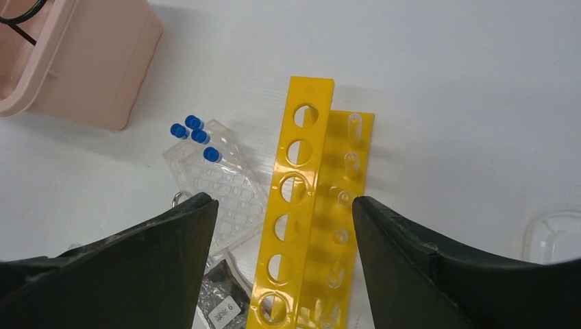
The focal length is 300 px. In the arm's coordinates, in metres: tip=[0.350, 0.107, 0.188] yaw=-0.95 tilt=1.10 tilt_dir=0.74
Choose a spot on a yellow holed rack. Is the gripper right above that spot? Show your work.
Yellow holed rack: at (338, 150)
Where the gripper would land: (310, 209)
Gap right in the picture: about 0.020 m
Gap up in the picture: about 0.066 m
Picture right, in the arm's axes = (cos(yaw), sin(yaw)) = (cos(-0.95), sin(-0.95)) = (0.582, -0.813)
Picture up, in the arm's axes = (-sin(yaw), cos(yaw)) = (0.813, 0.582)
Move = gap right * picture right + gap up * picture up = 0.020 * (0.582, -0.813) + 0.066 * (0.813, 0.582) = (0.065, 0.022) m
Target = tip + move = (0.350, 0.107) + (0.065, 0.022) = (0.415, 0.129) m
Length of the move = sqrt(0.065^2 + 0.022^2) = 0.069 m
Lined up (within 0.02 m)? 0.069 >= 0.02, so no
